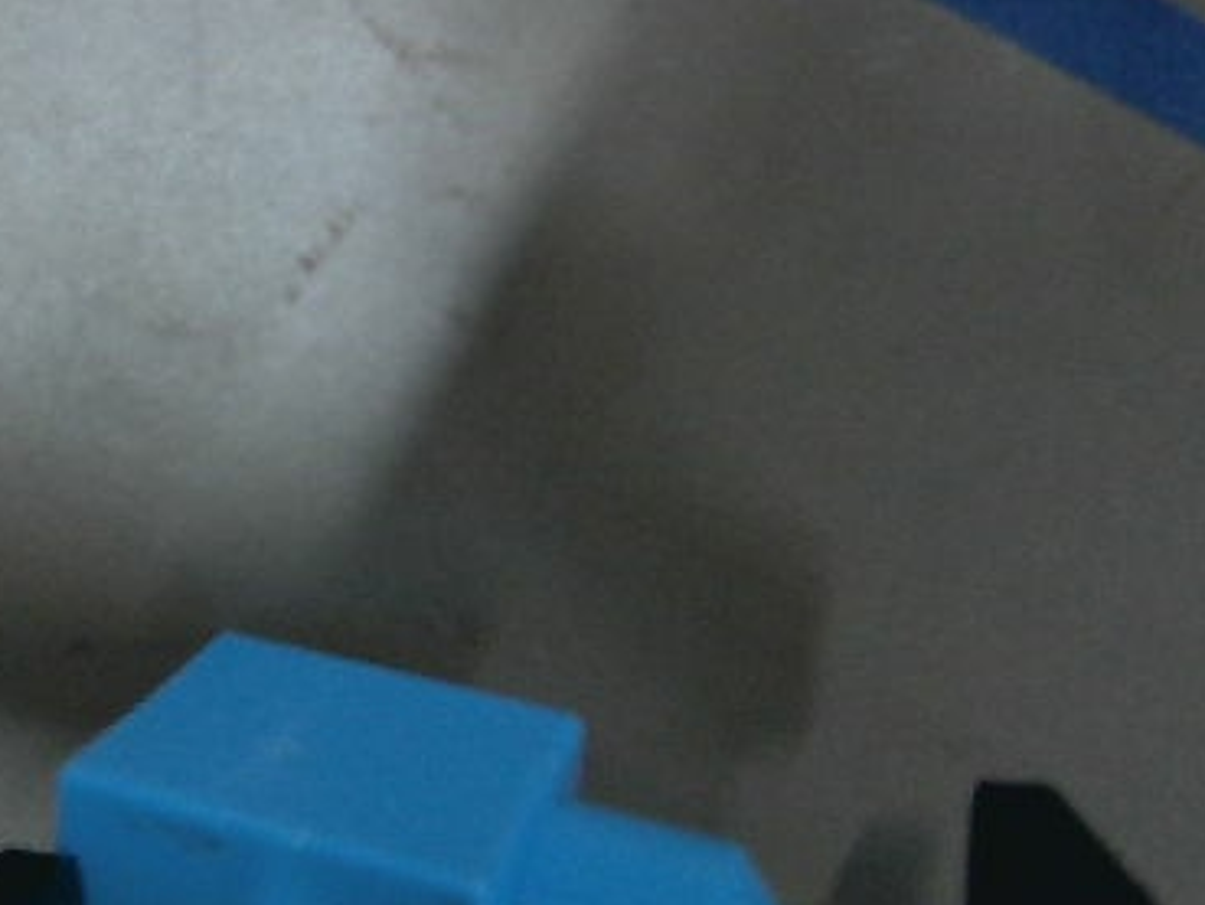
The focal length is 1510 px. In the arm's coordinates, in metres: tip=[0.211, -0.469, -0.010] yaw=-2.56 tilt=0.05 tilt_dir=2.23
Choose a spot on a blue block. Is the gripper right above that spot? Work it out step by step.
Blue block: pixel (334, 847)
Going straight down, the gripper lands at: (521, 807)
Error right in the picture ≈ -0.017 m
Error up in the picture ≈ 0.022 m (measured in the arm's xy plane; from this camera angle, the point appears below the landing spot)
Picture right, in the arm's axes = (cos(yaw), sin(yaw)) = (cos(-2.56), sin(-2.56)) = (-0.836, -0.549)
Picture up, in the arm's axes = (-sin(yaw), cos(yaw)) = (0.549, -0.836)
Move = error right × picture right + error up × picture up = -0.017 × (-0.836, -0.549) + 0.022 × (0.549, -0.836) = (0.026, -0.009) m
Target = tip + move = (0.211, -0.469) + (0.026, -0.009) = (0.237, -0.478) m
Length of the move = √(0.026² + (-0.009)²) = 0.028 m
Lined up (within 0.02 m)? 0.028 ≥ 0.02, so no
